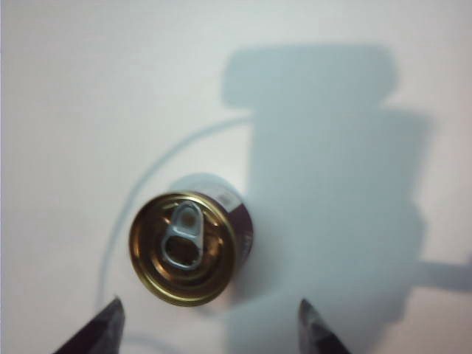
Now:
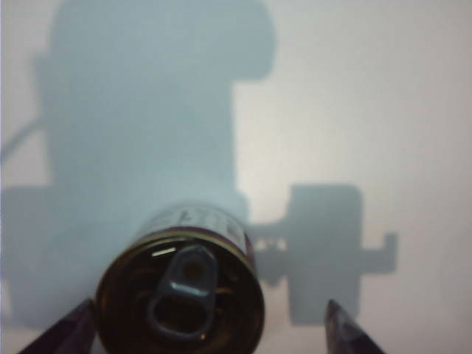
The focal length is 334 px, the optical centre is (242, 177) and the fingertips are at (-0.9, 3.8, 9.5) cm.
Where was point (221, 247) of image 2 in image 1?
[205, 205]
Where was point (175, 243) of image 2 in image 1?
[177, 200]
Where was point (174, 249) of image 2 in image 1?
[176, 204]
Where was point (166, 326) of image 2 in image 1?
[173, 259]
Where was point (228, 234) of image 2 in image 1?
[218, 199]
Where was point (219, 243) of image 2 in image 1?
[205, 202]
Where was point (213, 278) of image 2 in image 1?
[200, 227]
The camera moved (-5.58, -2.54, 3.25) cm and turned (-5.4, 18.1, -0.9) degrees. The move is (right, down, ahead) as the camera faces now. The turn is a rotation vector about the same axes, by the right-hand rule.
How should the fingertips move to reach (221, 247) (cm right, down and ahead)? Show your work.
Match in image 1: (205, 205)
Lens distortion: small
Without the rotation = (205, 205) rotated by (5.4, -18.1, 0.9) degrees = (90, 173)
Parallax in x = 90 - 221 = -131 px
Pixels from centre = 90 - 242 = -152 px
Depth = (focal length * move right - pixels from centre * move ahead) / parallax = (334 * (-5.58) - (-152) * 3.25) / (-131) = (-1863.72 - (-494)) / (-131) = -1369.72 / (-131) = 10.5 cm
Right of the camera = (x - centre x) * depth / focal length = (221 - 242) * 10.5 / 334 = -0.7 cm
Down from the camera = (y - centre y) * depth / focal length = (247 - 177) * 10.5 / 334 = 2.2 cm
Offset = (right, down, depth) - fingertips = (-0.7, 2.2, 10.5) - (-0.9, 3.8, 9.5) = (0.2, -1.6, 1.0) cm
Would closing now pinch that exact spot? no
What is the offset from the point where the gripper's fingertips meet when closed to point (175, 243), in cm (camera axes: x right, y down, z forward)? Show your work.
Match in image 1: (177, 200)
Lens distortion: small
Without the rotation = (177, 200) rotated by (5.4, -18.1, 0.9) degrees = (56, 167)
Parallax in x = 56 - 175 = -119 px
Pixels from centre = 56 - 242 = -186 px
Depth = (focal length * move right - pixels from centre * move ahead) / parallax = (334 * (-5.58) - (-186) * 3.25) / (-119) = (-1863.72 - (-604.5)) / (-119) = -1259.22 / (-119) = 10.6 cm
Right of the camera = (x - centre x) * depth / focal length = (175 - 242) * 10.6 / 334 = -2.1 cm
Down from the camera = (y - centre y) * depth / focal length = (243 - 177) * 10.6 / 334 = 2.1 cm
Offset = (right, down, depth) - fingertips = (-2.1, 2.1, 10.6) - (-0.9, 3.8, 9.5) = (-1.2, -1.7, 1.1) cm
Would closing now pinch that exact spot? no
